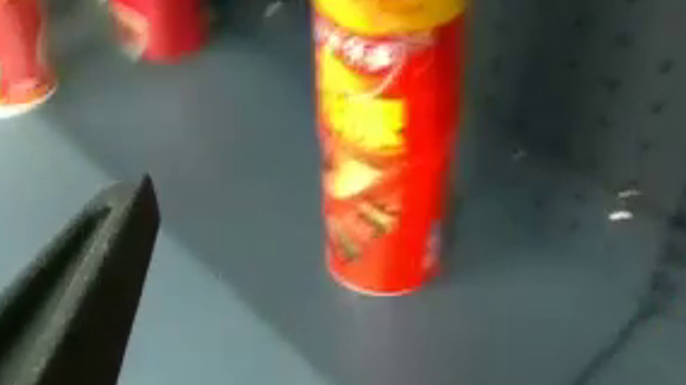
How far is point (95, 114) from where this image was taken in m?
0.579

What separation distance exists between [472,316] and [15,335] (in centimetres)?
36.9

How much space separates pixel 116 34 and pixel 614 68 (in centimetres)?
40.2

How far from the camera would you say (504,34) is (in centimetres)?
43.6

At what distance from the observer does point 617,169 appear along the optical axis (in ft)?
1.399

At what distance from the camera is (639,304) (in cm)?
44.4

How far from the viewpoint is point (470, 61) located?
463 mm

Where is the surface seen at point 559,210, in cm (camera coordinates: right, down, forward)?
(13.1, 1.1, 47.1)

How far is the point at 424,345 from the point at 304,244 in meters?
0.101

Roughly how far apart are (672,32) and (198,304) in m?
0.285

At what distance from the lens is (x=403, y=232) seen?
1.343 ft

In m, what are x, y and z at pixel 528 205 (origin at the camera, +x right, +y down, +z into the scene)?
(0.116, 0.009, 0.486)

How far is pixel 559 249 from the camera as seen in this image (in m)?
0.475

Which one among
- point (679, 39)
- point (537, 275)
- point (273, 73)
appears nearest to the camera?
point (679, 39)

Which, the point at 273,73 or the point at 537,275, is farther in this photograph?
the point at 273,73

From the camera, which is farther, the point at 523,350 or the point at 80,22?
the point at 80,22

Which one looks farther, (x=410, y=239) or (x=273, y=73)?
(x=273, y=73)

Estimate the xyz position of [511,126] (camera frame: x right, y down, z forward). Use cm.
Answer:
(10.1, -3.9, 46.7)

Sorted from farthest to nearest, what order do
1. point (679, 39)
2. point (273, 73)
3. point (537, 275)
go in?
point (273, 73) > point (537, 275) > point (679, 39)

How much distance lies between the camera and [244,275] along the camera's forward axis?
0.464 meters

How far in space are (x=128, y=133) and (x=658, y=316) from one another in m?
0.366

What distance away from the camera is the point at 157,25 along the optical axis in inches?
22.86

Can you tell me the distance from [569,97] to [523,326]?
12.8 centimetres
